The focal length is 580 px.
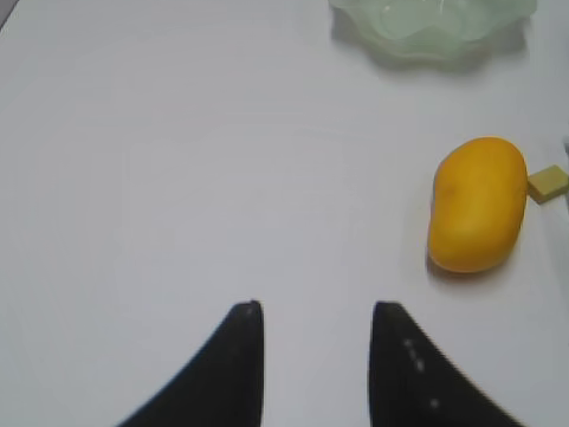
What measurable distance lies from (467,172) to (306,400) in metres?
0.188

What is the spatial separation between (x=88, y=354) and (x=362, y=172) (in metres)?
0.240

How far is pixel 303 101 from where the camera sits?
0.522m

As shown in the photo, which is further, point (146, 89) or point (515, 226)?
point (146, 89)

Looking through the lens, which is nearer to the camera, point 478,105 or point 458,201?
point 458,201

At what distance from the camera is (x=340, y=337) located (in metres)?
0.378

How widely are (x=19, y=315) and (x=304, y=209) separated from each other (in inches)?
8.13

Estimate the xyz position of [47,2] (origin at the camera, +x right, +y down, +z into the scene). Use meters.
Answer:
(-0.251, -0.224, 0.622)

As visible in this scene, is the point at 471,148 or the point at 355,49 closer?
the point at 471,148

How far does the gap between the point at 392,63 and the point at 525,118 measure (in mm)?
134

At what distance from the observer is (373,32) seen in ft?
1.788

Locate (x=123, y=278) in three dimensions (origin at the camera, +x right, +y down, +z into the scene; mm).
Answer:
(-111, 45, 408)

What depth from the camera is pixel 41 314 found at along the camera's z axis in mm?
391

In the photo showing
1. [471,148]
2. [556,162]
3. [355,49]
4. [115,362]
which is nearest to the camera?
[115,362]

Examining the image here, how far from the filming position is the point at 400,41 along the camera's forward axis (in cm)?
53.6

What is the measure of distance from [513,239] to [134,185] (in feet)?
0.932

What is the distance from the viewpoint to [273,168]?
471mm

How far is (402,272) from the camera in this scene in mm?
408

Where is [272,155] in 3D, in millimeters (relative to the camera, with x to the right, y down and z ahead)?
(-10, -48, 479)

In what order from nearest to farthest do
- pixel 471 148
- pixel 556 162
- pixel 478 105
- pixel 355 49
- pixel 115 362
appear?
pixel 115 362, pixel 471 148, pixel 556 162, pixel 478 105, pixel 355 49

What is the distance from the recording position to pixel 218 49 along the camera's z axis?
572 mm

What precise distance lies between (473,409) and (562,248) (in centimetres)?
38.2

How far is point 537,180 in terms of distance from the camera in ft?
1.459
